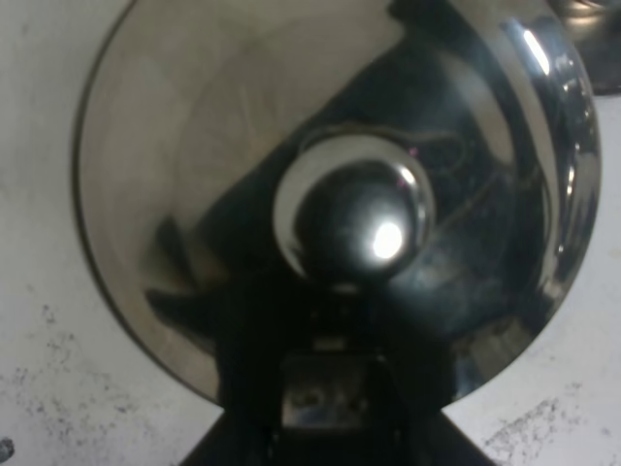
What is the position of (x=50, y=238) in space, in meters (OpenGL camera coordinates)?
(-0.074, -0.001, -0.166)

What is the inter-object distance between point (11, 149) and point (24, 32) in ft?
0.105

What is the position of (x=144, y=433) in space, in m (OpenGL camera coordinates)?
(-0.049, -0.057, -0.171)

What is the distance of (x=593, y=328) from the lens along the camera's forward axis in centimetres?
17.1

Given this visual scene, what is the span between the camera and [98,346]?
0.555ft

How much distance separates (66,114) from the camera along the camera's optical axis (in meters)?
0.161

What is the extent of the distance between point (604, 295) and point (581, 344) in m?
0.015

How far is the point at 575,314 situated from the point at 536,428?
0.115 feet

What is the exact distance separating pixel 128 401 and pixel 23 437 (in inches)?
1.27

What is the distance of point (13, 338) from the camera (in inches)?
6.68

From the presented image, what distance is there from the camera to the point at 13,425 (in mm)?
171

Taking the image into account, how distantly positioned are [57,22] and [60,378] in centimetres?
9.9

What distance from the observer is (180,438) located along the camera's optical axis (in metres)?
0.171

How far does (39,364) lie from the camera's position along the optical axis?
17.0cm

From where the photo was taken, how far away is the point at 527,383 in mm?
172

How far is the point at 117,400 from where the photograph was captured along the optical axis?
0.559ft

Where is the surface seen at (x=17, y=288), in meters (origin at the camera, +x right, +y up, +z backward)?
(-0.084, -0.015, -0.169)

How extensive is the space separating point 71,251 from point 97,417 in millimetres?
48
